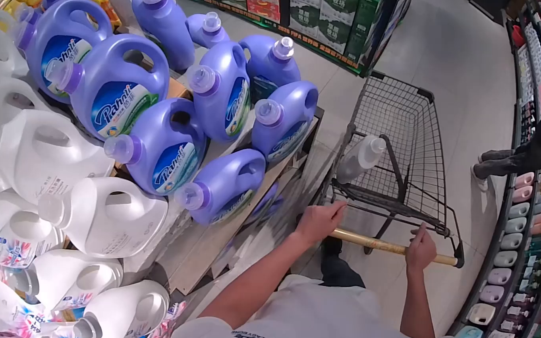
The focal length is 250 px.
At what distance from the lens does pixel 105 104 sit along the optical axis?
38.7cm

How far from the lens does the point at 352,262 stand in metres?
1.512

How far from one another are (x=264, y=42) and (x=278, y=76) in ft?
0.345

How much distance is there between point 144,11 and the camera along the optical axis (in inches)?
16.95

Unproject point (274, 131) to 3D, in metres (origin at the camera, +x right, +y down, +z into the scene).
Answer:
(0.009, -0.089, 0.573)

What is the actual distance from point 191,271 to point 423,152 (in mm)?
1122

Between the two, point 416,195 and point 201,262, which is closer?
point 201,262

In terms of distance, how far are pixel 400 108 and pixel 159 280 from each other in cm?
139.0

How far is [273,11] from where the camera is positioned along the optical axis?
70.11 inches

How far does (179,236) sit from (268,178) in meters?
0.338

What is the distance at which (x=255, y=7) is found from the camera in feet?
6.212

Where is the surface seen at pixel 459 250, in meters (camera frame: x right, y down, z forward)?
(0.604, 0.286, 0.587)

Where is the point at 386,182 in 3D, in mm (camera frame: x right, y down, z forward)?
(612, 79, 1193)

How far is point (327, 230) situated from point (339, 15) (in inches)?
60.60

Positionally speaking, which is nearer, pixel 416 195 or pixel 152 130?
pixel 152 130

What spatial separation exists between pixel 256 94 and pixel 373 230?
1.264 m

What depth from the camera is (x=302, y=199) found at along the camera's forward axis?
1606 mm

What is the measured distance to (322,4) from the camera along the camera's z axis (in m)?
1.451

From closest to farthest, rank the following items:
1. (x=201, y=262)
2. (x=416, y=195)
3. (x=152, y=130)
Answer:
1. (x=152, y=130)
2. (x=201, y=262)
3. (x=416, y=195)

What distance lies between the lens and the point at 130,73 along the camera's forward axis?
0.402 metres

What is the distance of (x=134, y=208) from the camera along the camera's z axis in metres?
0.491

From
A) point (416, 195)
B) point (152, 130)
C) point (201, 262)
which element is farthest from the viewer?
point (416, 195)
